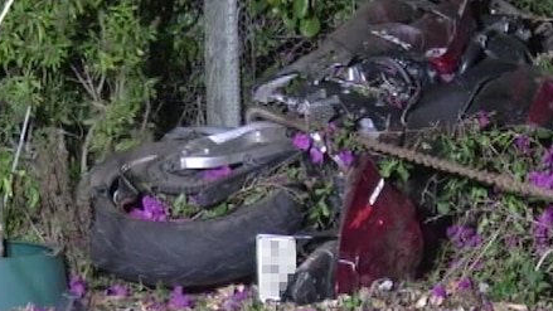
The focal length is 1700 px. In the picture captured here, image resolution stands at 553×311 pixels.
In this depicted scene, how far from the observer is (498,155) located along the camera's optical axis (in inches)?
271

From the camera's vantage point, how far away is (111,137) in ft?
24.6

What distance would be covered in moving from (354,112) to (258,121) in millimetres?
437

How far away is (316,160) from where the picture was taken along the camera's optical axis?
23.0 feet

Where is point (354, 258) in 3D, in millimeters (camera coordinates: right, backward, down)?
(309, -6747, 409)

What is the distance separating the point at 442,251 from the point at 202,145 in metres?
1.11

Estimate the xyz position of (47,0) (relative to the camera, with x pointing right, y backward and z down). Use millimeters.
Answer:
(-959, -7154, -649)

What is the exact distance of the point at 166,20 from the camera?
26.5 feet

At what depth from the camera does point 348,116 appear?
7.11m

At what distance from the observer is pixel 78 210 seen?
7.33 metres

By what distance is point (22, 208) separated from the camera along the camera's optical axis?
292 inches

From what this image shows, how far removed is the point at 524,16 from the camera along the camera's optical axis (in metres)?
7.73

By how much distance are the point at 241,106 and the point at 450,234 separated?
4.81 feet

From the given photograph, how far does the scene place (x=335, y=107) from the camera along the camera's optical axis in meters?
7.18

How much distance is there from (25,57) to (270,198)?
1227mm

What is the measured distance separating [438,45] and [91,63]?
4.98 feet

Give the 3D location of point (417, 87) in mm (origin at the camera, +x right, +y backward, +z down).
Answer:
(604, -7265, -291)

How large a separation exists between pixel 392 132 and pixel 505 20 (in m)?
0.96
